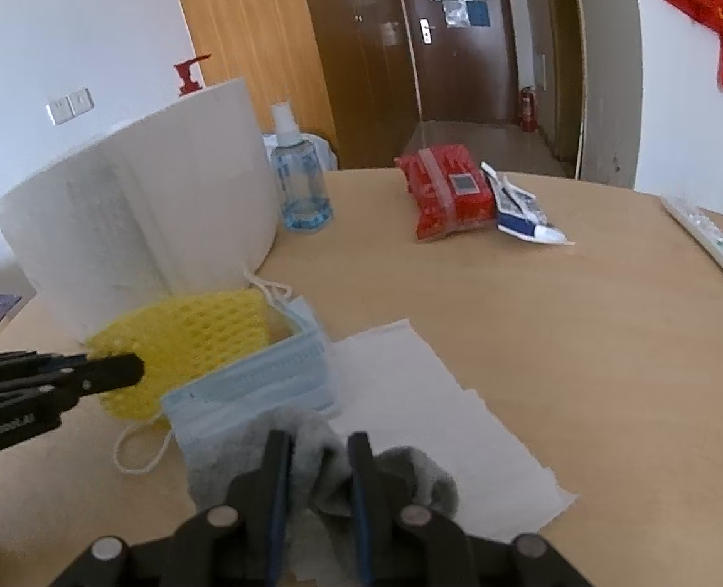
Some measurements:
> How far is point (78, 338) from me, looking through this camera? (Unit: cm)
27.5 centimeters
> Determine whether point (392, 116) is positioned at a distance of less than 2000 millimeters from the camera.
no
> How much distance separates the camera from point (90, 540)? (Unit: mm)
136 millimeters
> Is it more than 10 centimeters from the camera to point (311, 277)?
yes
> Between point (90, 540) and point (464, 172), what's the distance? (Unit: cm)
39.6 centimeters
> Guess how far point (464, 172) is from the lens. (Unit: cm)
33.5 centimeters
